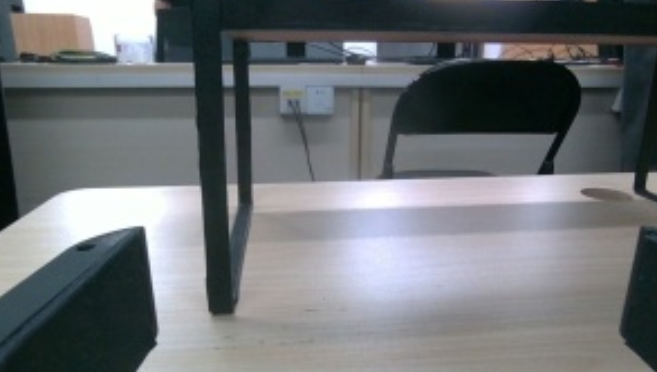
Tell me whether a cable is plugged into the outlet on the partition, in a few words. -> Yes, a cable is plugged in.
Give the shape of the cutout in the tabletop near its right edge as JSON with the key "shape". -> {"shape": "round"}
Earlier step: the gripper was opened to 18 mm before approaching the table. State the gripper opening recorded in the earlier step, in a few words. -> 18 mm
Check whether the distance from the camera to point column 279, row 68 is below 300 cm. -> yes
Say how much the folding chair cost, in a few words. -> Can't tell from the photo.
